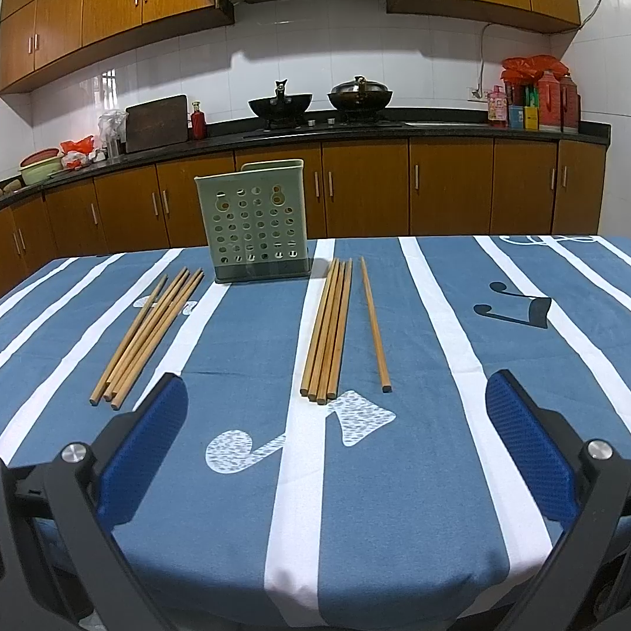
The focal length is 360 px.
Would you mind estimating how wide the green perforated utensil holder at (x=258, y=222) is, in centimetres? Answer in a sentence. In reality, the green perforated utensil holder at (x=258, y=222) is 13 cm wide.
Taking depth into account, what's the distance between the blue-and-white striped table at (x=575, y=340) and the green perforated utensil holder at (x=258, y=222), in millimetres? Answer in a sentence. A string stretched from the blue-and-white striped table at (x=575, y=340) to the green perforated utensil holder at (x=258, y=222) would measure 387 mm.
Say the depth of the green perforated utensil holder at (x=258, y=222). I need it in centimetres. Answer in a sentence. From the lens, the green perforated utensil holder at (x=258, y=222) is about 44 cm away.
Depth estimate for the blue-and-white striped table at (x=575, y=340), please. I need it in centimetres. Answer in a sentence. The blue-and-white striped table at (x=575, y=340) appears at a camera distance of 30 cm.
